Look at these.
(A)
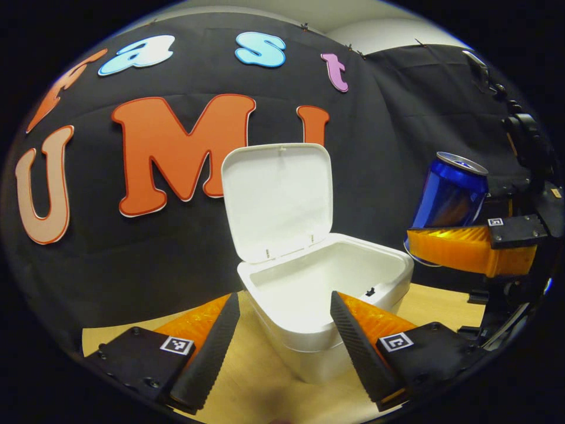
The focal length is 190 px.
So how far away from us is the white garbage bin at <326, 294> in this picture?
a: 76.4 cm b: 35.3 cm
b
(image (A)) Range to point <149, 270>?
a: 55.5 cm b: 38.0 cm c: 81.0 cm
b
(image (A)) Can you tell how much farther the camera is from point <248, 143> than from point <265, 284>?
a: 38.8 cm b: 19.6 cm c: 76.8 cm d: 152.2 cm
b
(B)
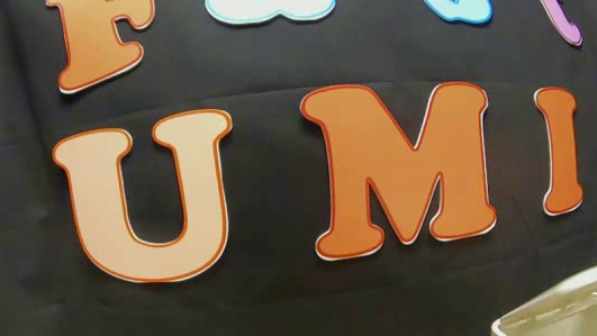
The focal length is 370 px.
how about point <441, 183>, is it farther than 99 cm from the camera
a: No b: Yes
a
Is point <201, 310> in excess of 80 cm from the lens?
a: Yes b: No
b
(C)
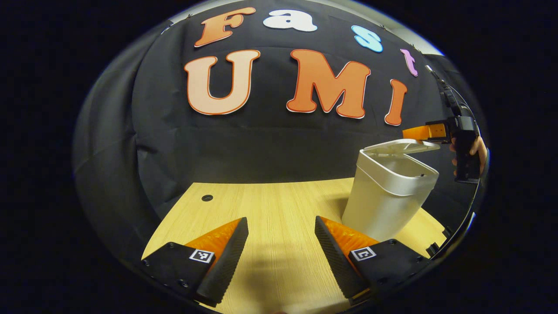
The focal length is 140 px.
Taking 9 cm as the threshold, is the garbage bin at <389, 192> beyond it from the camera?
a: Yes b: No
a
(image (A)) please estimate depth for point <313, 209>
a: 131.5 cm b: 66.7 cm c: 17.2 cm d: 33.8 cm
d
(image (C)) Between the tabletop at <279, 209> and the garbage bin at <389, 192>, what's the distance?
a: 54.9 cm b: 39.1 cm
b
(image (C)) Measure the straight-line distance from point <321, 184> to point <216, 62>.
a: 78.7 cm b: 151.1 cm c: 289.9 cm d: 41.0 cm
a
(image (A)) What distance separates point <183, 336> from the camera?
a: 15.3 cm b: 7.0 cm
b
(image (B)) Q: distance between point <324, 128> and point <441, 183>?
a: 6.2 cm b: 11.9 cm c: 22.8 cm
c
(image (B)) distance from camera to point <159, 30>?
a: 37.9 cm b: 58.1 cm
b
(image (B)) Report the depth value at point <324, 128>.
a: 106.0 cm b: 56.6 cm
b
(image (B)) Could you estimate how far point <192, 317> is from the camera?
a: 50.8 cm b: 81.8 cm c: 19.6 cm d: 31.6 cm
a
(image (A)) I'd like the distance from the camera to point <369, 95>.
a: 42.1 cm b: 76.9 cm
b
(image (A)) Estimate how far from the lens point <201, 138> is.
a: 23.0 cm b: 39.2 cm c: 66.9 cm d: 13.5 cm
b
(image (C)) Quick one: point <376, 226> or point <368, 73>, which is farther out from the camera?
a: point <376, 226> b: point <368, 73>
b
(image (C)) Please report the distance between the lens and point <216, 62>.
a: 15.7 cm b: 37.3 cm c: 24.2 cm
b
